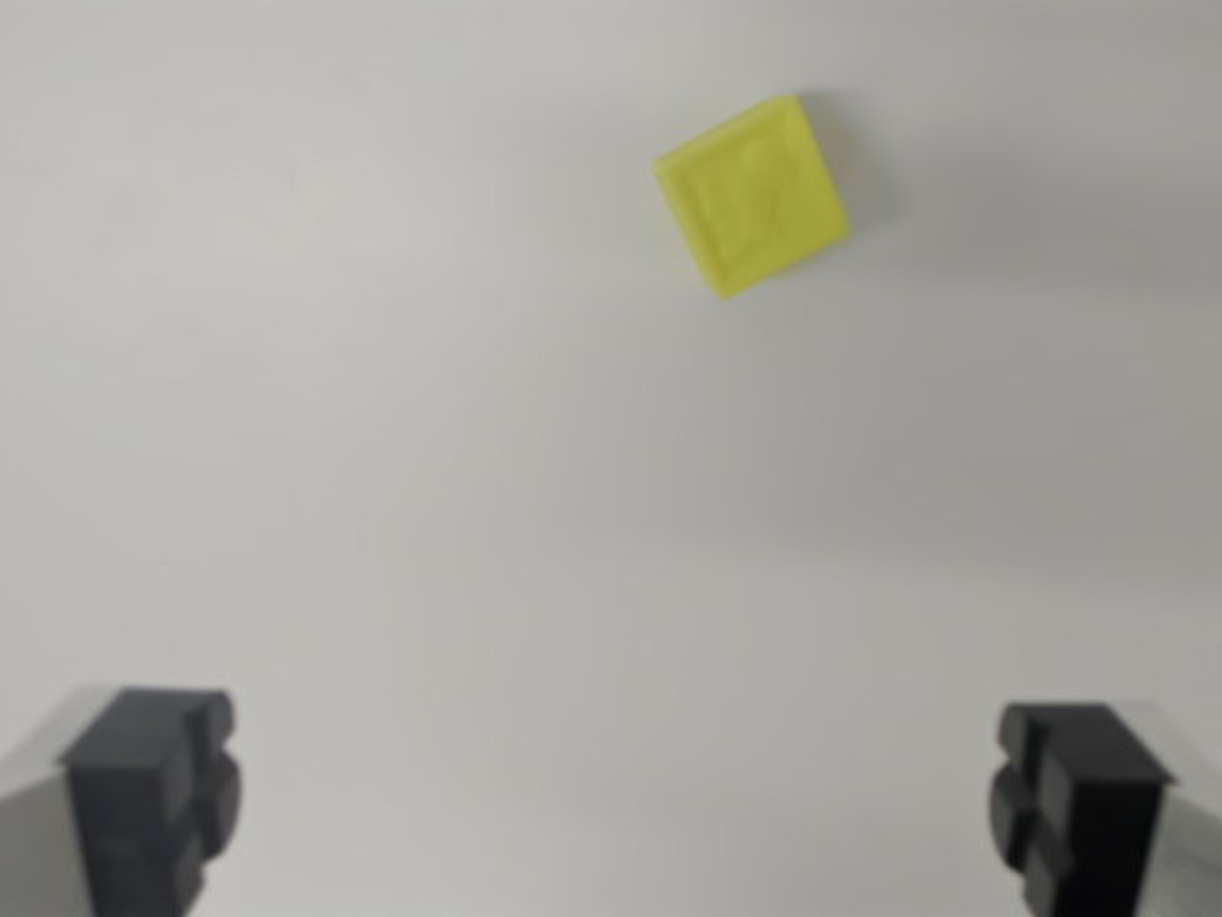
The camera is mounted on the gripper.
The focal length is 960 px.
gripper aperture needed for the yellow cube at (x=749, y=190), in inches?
About 2.1 in
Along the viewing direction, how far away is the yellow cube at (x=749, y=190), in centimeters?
About 35.3 cm
